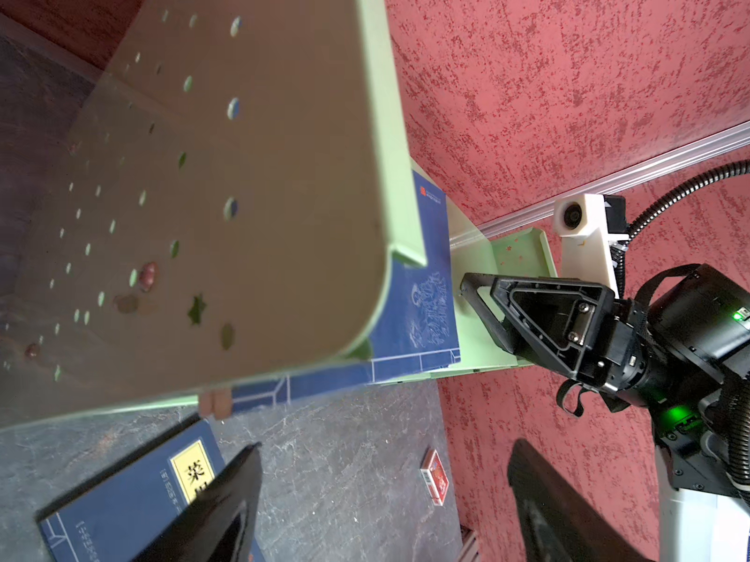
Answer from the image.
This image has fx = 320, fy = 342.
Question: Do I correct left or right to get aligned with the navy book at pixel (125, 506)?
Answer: left

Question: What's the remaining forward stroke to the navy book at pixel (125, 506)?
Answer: around 10.3 cm

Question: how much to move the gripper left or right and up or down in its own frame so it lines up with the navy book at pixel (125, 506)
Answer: left by 22.3 cm / down by 19.8 cm

